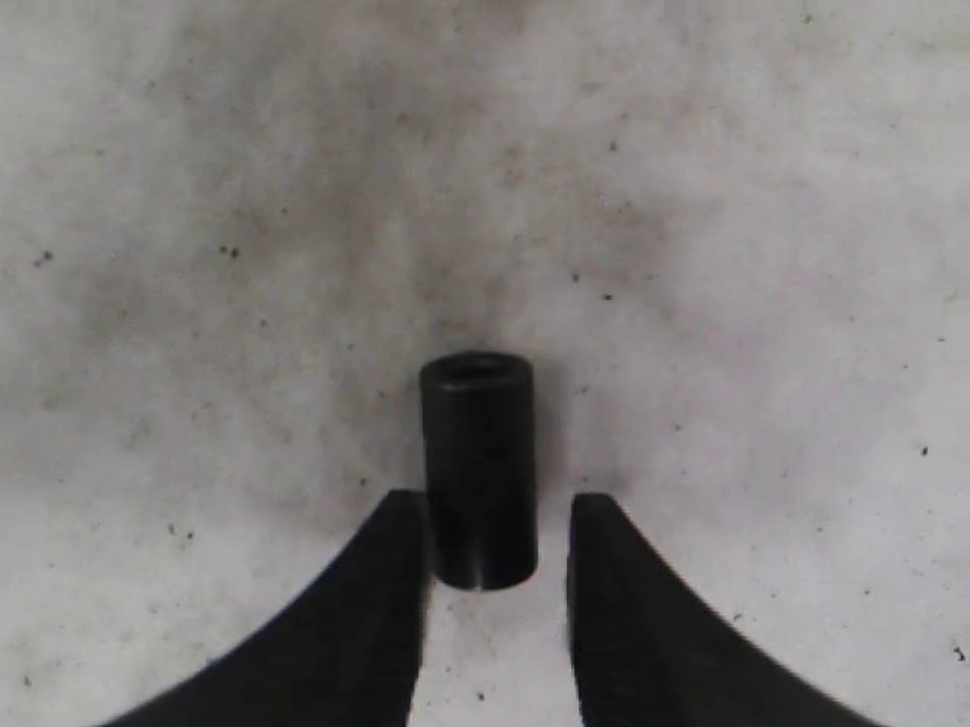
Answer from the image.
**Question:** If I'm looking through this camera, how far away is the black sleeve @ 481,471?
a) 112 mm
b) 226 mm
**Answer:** a

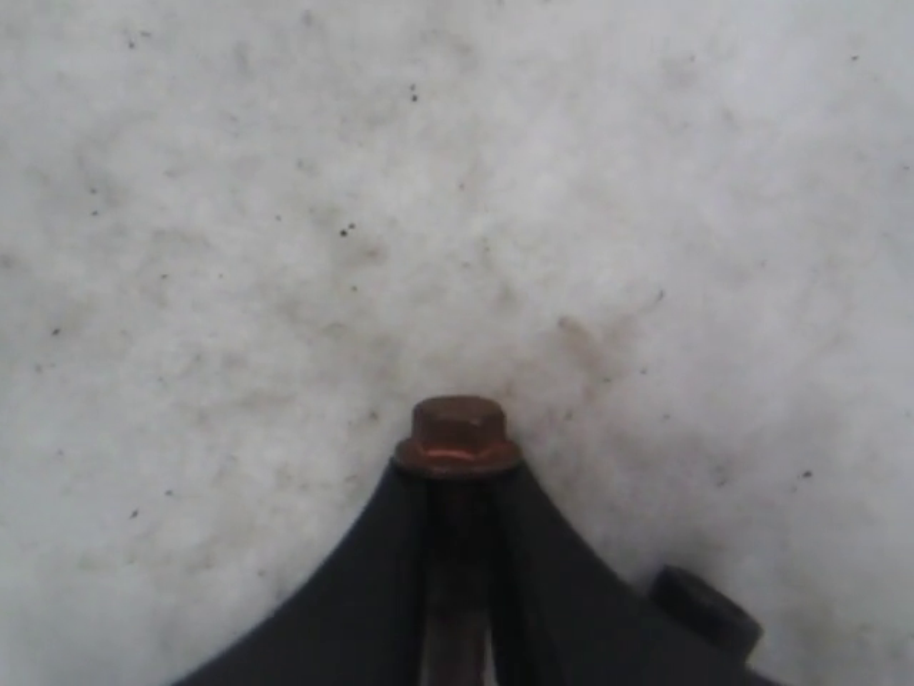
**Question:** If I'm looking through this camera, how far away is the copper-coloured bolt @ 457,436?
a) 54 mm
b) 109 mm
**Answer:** b

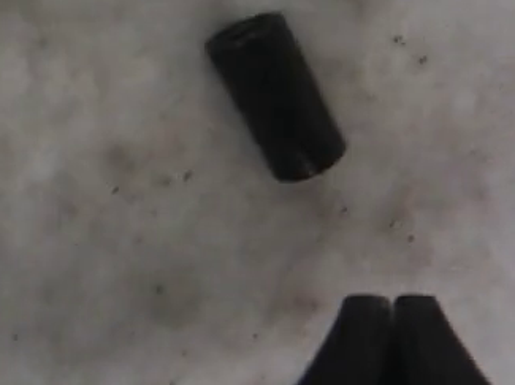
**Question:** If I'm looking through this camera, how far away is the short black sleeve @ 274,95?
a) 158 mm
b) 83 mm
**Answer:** a

